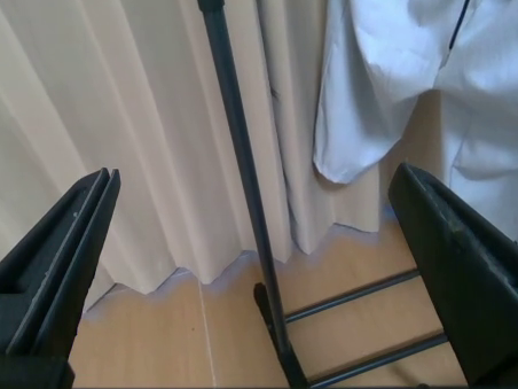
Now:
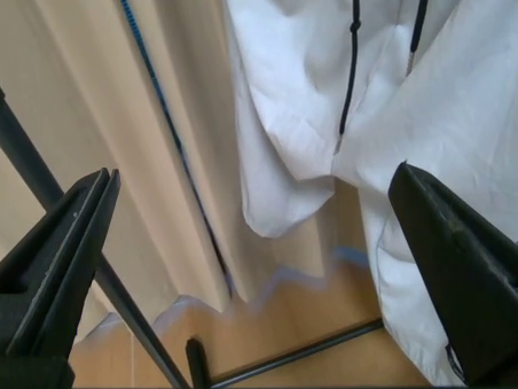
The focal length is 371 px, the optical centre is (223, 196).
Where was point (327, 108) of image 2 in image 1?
[430, 36]
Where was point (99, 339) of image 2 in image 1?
[170, 288]
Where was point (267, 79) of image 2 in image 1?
[372, 20]
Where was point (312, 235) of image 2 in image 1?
[372, 187]
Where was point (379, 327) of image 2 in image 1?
hidden
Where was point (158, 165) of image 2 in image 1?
[247, 115]
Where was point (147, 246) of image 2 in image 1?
[227, 193]
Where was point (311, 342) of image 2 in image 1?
[371, 284]
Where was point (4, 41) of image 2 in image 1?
out of view
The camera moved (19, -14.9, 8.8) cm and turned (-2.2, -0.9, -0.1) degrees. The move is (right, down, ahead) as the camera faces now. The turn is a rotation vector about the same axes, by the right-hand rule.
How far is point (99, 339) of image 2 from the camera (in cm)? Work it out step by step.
Match in image 1: (170, 288)
Lens distortion: small
Corrected for the turn = (170, 288) rotated by (2.2, 0.9, 0.1) degrees = (176, 273)
Shift in x = 176 − 99 = 77 px
Pixels from centre = 176 − 223 = -47 px
Depth = (focal length × move right − pixels from centre × move ahead) / shift = (371 × 19 − (-47) × 8.8) / 77 = (7049 − (-413.6)) / 77 = 7462.6 / 77 = 96.9 cm
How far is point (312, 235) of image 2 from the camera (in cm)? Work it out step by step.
Match in image 1: (372, 187)
Lens distortion: small
Corrected for the turn = (372, 187) rotated by (2.2, 0.9, 0.1) degrees = (379, 173)
Shift in x = 379 − 312 = 67 px
Pixels from centre = 379 − 223 = 156 px
Depth = (focal length × move right − pixels from centre × move ahead) / shift = (371 × 19 − 156 × 8.8) / 67 = (7049 − 1372.8) / 67 = 5676.2 / 67 = 84.7 cm
